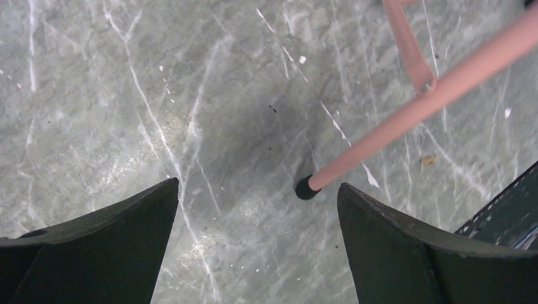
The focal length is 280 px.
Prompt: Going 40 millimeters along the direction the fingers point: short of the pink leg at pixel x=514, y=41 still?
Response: no

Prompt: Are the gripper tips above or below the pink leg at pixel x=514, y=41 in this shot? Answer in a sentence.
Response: The gripper tips appear below the pink leg at pixel x=514, y=41 in the shot.

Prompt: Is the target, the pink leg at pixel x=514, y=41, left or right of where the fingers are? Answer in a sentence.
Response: Measured against the claw, the pink leg at pixel x=514, y=41 lies right.

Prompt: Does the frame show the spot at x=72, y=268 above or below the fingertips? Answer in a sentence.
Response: In the frame, the spot at x=72, y=268 is below the fingertips.

